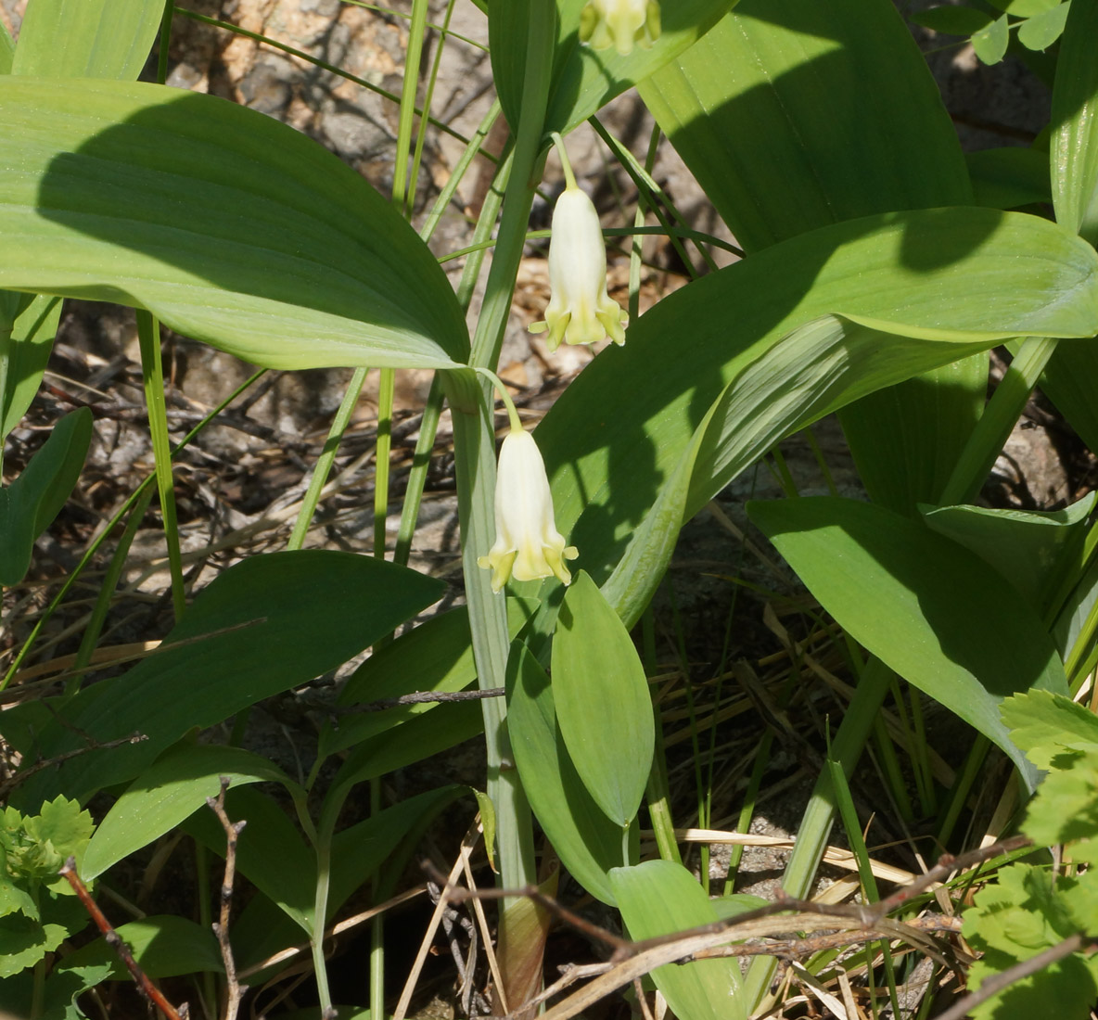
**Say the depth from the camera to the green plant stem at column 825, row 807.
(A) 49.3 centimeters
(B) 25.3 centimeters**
B

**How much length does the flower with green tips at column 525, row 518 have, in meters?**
0.023 meters

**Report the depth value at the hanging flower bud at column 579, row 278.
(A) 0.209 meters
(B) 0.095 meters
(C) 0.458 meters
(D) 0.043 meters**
A

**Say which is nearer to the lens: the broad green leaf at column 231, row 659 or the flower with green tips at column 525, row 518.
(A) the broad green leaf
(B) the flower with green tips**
B

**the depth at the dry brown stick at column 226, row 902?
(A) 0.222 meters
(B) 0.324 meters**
A

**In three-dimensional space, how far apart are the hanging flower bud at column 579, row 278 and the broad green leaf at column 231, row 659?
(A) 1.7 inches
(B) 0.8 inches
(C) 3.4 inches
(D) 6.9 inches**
C

